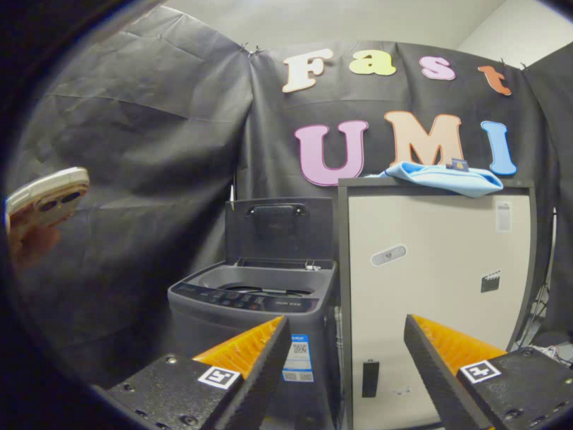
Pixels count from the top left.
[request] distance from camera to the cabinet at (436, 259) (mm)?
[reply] 292 millimeters.
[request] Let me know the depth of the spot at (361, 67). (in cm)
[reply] About 81.8 centimeters from the camera.
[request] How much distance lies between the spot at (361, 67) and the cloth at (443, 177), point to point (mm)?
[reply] About 916 millimeters, straight-line.
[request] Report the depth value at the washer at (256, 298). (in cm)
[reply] 43.2 centimeters from the camera.
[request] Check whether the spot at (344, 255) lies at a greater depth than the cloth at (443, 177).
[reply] yes
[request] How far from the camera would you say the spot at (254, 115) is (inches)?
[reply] Close to 36.6 inches.
